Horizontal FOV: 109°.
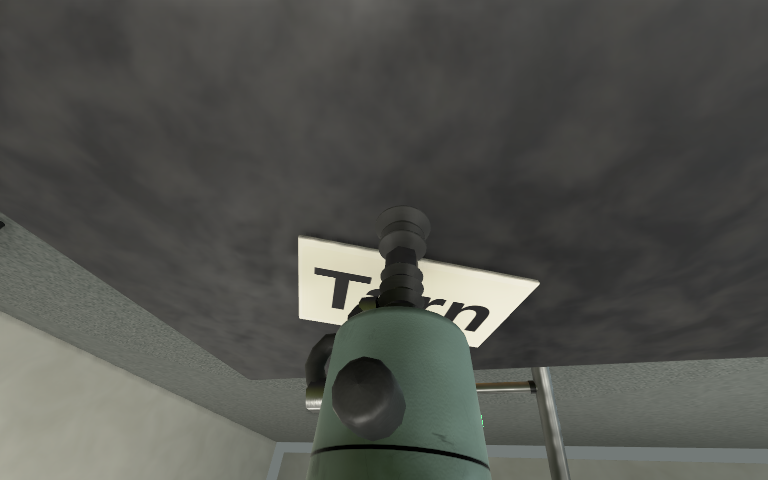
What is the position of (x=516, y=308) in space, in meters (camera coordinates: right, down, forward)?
(0.126, 0.065, 0.261)

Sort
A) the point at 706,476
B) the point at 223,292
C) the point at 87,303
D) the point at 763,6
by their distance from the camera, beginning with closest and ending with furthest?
the point at 763,6, the point at 223,292, the point at 87,303, the point at 706,476

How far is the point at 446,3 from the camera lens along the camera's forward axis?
0.116 m

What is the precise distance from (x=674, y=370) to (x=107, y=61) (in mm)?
2902

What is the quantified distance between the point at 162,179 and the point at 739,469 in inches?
243.36

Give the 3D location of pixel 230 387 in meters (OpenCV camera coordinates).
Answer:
(-1.494, 1.435, 2.680)

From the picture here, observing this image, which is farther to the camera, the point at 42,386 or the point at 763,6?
the point at 42,386

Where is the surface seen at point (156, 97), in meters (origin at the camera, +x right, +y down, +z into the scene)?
(-0.124, -0.078, 0.150)

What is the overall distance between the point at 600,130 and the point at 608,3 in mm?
57

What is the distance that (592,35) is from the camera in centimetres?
12.0

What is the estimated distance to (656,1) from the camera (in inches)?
4.40

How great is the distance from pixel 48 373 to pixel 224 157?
3.251 metres

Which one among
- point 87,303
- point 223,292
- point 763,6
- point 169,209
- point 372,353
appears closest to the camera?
point 372,353

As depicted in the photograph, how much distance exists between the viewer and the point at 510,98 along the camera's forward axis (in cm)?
13.9

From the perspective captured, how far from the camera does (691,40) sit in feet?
0.392

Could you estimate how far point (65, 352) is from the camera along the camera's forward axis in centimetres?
217.3

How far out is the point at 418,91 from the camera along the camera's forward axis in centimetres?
14.0

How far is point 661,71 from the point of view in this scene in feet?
0.419

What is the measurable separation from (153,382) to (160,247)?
3.540m

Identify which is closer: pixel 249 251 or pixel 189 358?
pixel 249 251

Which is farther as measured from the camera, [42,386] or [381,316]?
[42,386]

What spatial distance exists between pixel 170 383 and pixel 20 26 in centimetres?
355.9

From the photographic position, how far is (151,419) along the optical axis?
267.7 centimetres
